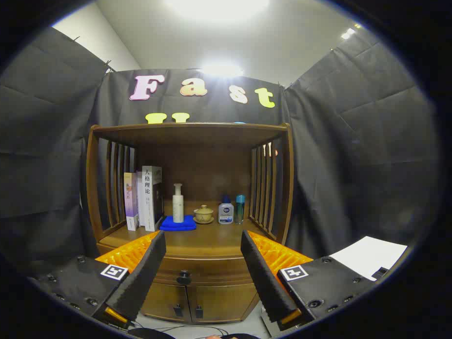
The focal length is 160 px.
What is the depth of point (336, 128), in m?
0.80
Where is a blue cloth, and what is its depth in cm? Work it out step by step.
Location: (187, 226)
Opposite edges: (161, 223), (195, 222)
Size in pixels = sqrt((195 - 161)**2 + (223 - 222)**2) = 34 px
True size ~ 12.4 cm
Depth = focal length * true size / size in pixels = 160 * 12.4 / 34 = 58.4 cm
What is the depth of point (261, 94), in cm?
130.8
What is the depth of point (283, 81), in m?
1.68
